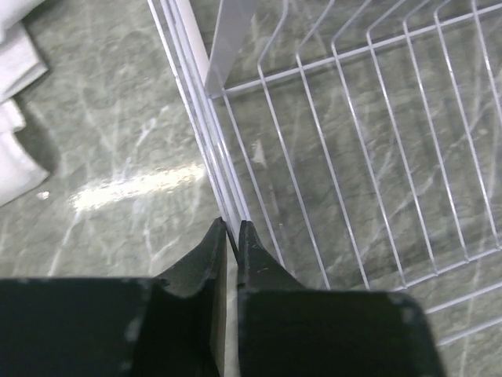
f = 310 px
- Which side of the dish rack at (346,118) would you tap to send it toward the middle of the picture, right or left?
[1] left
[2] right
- 2
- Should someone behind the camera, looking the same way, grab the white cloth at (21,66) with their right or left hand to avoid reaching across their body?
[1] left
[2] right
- 1
